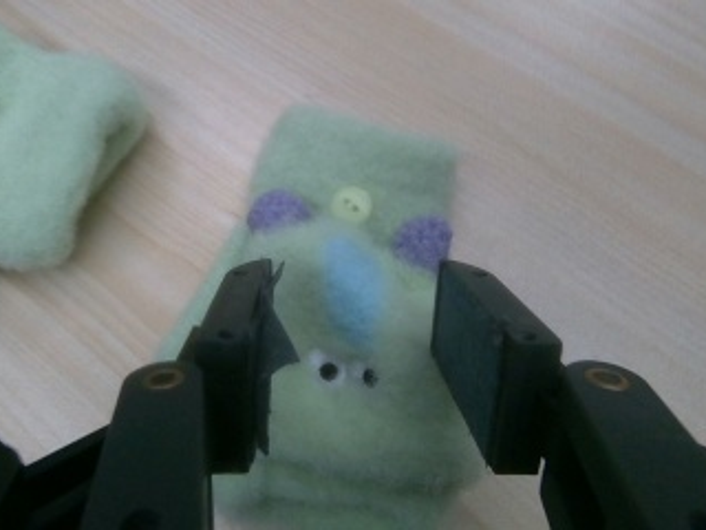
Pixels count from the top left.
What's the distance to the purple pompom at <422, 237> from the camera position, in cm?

roughly 12.9 centimetres

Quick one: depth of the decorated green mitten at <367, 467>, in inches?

roughly 4.0 inches

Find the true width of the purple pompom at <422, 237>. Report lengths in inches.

roughly 0.6 inches

